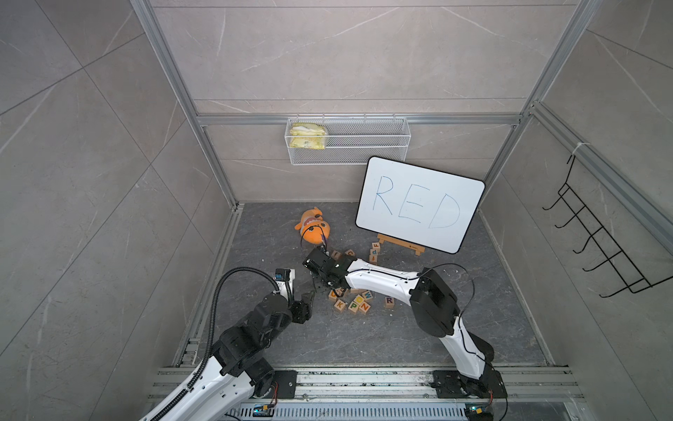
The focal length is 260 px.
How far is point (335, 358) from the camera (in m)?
0.80
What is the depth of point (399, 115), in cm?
92.9
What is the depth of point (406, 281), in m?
0.56
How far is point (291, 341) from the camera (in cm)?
83.5
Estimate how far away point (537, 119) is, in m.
0.85
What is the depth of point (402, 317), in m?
0.89
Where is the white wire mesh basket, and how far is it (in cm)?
(323, 139), 89.4 cm
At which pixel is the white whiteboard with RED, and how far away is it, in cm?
(399, 200), 97.3 cm
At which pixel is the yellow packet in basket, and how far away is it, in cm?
(311, 136), 89.4 cm
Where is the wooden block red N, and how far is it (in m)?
(364, 307), 0.875 m
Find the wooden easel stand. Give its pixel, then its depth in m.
(418, 249), 1.010 m
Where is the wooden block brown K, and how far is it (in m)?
(340, 304), 0.881 m
